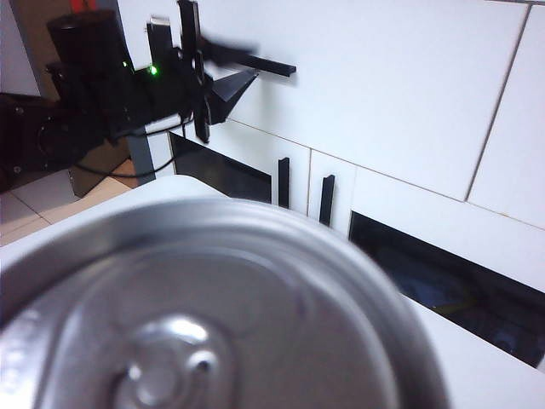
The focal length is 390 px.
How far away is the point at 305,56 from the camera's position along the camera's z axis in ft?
1.507

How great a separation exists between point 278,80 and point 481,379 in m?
0.404

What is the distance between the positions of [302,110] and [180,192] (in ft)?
0.845

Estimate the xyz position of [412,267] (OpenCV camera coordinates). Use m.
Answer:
(0.175, 0.084, 0.502)

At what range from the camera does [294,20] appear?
17.61 inches

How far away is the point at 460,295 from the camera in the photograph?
0.473m

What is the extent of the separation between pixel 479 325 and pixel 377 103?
29.7 centimetres

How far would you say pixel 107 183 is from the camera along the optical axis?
2.150 metres

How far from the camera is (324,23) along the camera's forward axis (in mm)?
425

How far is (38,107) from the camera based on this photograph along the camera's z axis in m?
0.322

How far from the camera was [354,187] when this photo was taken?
50.1 cm

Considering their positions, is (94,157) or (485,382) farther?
(94,157)

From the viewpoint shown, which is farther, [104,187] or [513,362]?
[104,187]

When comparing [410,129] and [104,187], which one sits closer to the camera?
[410,129]

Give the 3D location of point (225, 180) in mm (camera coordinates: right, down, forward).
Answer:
(-92, -41, 684)

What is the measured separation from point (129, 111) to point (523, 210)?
1.292ft

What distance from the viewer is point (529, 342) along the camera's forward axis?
1.445 ft
